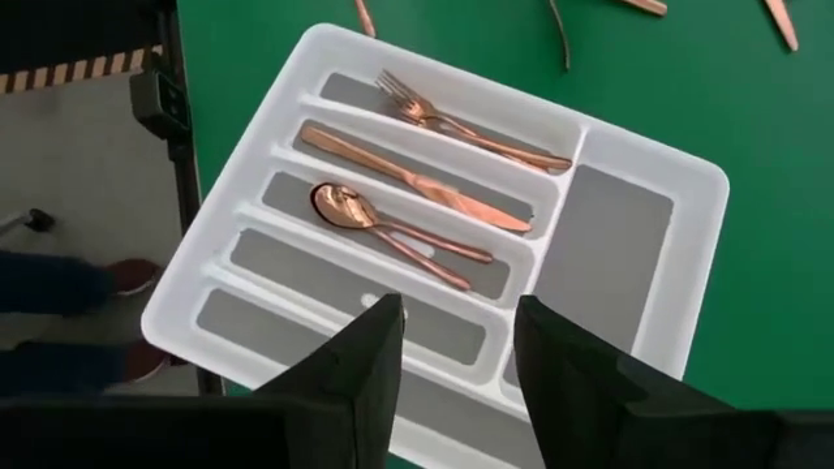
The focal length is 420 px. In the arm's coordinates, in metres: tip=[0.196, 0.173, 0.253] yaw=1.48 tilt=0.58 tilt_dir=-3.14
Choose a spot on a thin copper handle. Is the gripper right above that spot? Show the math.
Thin copper handle: at (317, 137)
Going straight down, the gripper lands at: (451, 322)
Offset right in the picture ≈ -0.122 m
Offset up in the picture ≈ 0.170 m
Picture right, in the arm's axes = (cos(yaw), sin(yaw)) = (cos(1.48), sin(1.48)) = (0.091, 0.996)
Picture up, in the arm's axes = (-sin(yaw), cos(yaw)) = (-0.996, 0.091)
Move = offset right × picture right + offset up × picture up = -0.122 × (0.091, 0.996) + 0.170 × (-0.996, 0.091) = (-0.180, -0.106) m
Goal = tip + move = (0.196, 0.173) + (-0.180, -0.106) = (0.016, 0.067) m
Distance to move = √((-0.180)² + (-0.106)²) = 0.209 m
Lined up (within 0.02 m)? 0.209 ≥ 0.02, so no
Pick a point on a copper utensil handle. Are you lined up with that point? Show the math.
Copper utensil handle: at (450, 278)
Going straight down, the gripper lands at: (451, 322)
Offset right in the picture ≈ -0.001 m
Offset up in the picture ≈ 0.038 m
Picture right, in the arm's axes = (cos(yaw), sin(yaw)) = (cos(1.48), sin(1.48)) = (0.091, 0.996)
Picture up, in the arm's axes = (-sin(yaw), cos(yaw)) = (-0.996, 0.091)
Move = offset right × picture right + offset up × picture up = -0.001 × (0.091, 0.996) + 0.038 × (-0.996, 0.091) = (-0.038, 0.002) m
Goal = tip + move = (0.196, 0.173) + (-0.038, 0.002) = (0.158, 0.175) m
Distance to move = √((-0.038)² + 0.002²) = 0.038 m
Lined up (within 0.02 m)? 0.038 ≥ 0.02, so no
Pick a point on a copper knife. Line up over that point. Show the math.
Copper knife: at (435, 190)
Going straight down, the gripper lands at: (451, 322)
Offset right in the picture ≈ -0.013 m
Offset up in the picture ≈ 0.116 m
Picture right, in the arm's axes = (cos(yaw), sin(yaw)) = (cos(1.48), sin(1.48)) = (0.091, 0.996)
Picture up, in the arm's axes = (-sin(yaw), cos(yaw)) = (-0.996, 0.091)
Move = offset right × picture right + offset up × picture up = -0.013 × (0.091, 0.996) + 0.116 × (-0.996, 0.091) = (-0.117, -0.002) m
Goal = tip + move = (0.196, 0.173) + (-0.117, -0.002) = (0.079, 0.171) m
Distance to move = √((-0.117)² + (-0.002)²) = 0.117 m
Lined up before moving (within 0.02 m)? 0.117 ≥ 0.02, so no
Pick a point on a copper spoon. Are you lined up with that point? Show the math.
Copper spoon: at (343, 207)
Going straight down, the gripper lands at: (451, 322)
Offset right in the picture ≈ -0.091 m
Offset up in the picture ≈ 0.096 m
Picture right, in the arm's axes = (cos(yaw), sin(yaw)) = (cos(1.48), sin(1.48)) = (0.091, 0.996)
Picture up, in the arm's axes = (-sin(yaw), cos(yaw)) = (-0.996, 0.091)
Move = offset right × picture right + offset up × picture up = -0.091 × (0.091, 0.996) + 0.096 × (-0.996, 0.091) = (-0.104, -0.082) m
Goal = tip + move = (0.196, 0.173) + (-0.104, -0.082) = (0.092, 0.091) m
Distance to move = √((-0.104)² + (-0.082)²) = 0.132 m
Lined up (within 0.02 m)? 0.132 ≥ 0.02, so no
